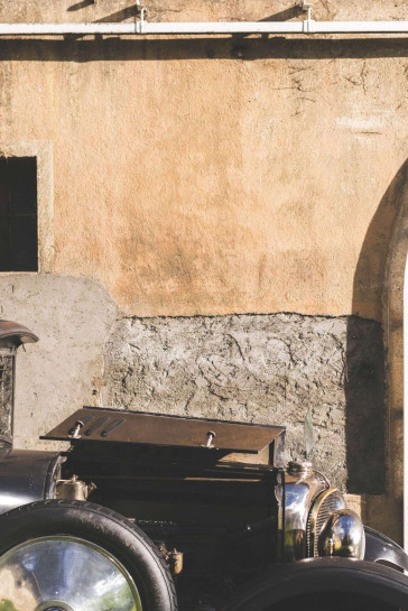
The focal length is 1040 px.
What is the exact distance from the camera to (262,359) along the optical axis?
620cm

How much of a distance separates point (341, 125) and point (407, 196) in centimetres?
58

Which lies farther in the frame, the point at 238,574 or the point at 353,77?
the point at 353,77

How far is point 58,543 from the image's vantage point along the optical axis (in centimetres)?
353

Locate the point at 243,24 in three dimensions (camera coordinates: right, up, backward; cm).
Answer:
(24, 166, -619)

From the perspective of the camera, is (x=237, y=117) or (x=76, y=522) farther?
(x=237, y=117)

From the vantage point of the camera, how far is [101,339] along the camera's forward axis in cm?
627

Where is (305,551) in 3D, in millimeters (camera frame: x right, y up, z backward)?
(367, -891, -3712)

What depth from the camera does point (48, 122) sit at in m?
6.34

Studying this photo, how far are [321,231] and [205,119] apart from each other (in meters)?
0.96

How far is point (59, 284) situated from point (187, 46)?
1605mm

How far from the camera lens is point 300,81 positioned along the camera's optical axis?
622 cm

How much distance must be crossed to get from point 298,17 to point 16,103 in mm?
1762

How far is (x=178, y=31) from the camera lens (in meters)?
6.18

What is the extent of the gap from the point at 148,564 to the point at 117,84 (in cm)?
356

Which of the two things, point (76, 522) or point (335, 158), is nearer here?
point (76, 522)

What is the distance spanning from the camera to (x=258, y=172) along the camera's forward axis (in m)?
6.23

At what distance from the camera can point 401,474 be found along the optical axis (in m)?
5.92

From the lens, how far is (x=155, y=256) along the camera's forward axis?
6.27 metres

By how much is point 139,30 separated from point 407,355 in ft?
8.10

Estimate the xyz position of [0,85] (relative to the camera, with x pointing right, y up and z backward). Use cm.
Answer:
(-120, 131, -639)
